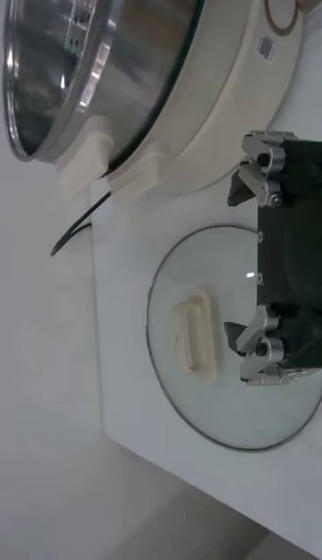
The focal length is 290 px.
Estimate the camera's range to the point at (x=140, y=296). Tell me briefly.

Maybe 49.2 centimeters.

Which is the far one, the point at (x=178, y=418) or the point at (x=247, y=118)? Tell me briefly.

The point at (x=178, y=418) is further away.

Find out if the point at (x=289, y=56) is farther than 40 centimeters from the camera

Nope.

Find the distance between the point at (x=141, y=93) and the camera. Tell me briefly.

About 22.1 centimeters.

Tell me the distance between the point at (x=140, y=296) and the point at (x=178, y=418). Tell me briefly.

~19.9 centimeters

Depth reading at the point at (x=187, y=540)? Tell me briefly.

Close to 64.8 centimeters.

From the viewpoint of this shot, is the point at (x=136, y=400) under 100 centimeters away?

Yep.

